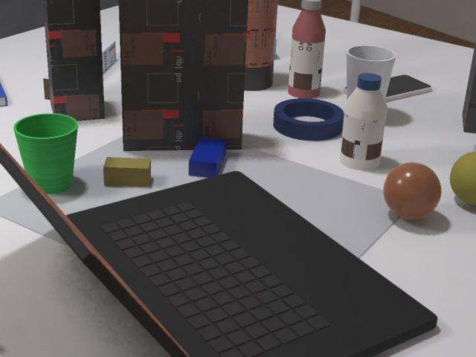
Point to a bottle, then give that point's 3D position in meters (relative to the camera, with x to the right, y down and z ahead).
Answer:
(364, 124), at (0.162, -0.069, 1.014)

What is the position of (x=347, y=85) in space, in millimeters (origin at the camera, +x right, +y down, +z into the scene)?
(164, -138, 1181)

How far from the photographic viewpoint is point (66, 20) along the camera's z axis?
1.077 metres

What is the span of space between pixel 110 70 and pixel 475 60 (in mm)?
595

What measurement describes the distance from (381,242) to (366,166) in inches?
7.00

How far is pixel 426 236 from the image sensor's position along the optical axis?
2.954ft

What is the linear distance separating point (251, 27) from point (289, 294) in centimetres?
58.2

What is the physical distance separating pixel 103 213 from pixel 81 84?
29.8cm

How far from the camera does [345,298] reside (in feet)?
2.514

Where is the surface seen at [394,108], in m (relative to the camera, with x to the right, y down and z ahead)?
(0.245, -0.109, 1.239)

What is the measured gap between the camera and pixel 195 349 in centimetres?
69.0

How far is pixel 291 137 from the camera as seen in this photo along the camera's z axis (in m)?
1.126

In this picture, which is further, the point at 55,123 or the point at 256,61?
the point at 256,61

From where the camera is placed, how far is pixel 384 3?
4446mm

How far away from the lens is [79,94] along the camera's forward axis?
1.131 meters

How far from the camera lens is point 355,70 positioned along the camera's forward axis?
115.1 centimetres

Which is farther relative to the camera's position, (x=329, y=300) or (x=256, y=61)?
(x=256, y=61)

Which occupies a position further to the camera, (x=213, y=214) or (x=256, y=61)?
(x=256, y=61)
